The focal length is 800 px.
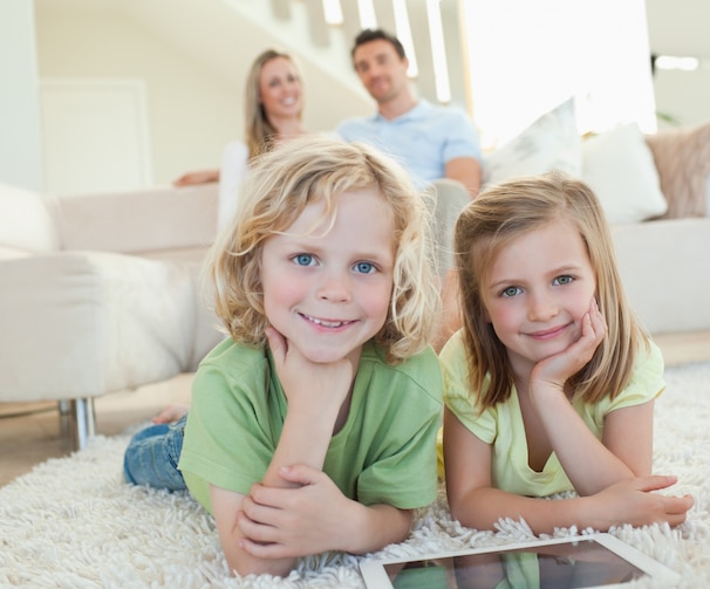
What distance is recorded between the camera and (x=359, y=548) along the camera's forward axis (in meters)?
0.78

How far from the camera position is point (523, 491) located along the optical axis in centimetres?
99

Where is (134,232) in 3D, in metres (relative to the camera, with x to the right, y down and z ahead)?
(-0.75, -0.21, 2.72)

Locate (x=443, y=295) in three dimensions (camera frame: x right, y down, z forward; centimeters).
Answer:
(14, 0, 127)

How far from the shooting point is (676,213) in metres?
2.44

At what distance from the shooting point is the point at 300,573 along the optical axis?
789 mm

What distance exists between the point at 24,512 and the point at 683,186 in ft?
6.72

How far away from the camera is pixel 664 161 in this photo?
2487mm

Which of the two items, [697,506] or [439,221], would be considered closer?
[697,506]

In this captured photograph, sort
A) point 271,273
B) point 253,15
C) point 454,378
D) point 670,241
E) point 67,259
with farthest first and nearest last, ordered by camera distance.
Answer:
point 253,15 > point 670,241 > point 67,259 > point 454,378 > point 271,273

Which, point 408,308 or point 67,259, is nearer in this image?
point 408,308

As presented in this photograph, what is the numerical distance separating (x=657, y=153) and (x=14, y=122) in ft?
7.79

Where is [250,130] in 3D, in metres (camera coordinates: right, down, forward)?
(-0.35, -0.54, 2.66)

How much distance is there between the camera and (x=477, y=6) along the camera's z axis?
4.52 meters

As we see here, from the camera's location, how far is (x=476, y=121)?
4.61 metres

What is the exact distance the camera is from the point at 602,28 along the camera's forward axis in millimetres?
4691

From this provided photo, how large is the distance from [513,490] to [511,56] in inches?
157

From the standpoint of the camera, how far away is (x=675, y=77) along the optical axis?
4.94 m

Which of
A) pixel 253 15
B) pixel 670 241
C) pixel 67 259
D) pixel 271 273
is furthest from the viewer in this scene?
pixel 253 15

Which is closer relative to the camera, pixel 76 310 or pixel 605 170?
pixel 76 310

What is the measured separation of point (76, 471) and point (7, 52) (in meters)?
2.32

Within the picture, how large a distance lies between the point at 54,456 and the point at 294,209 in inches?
40.9

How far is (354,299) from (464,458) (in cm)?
28
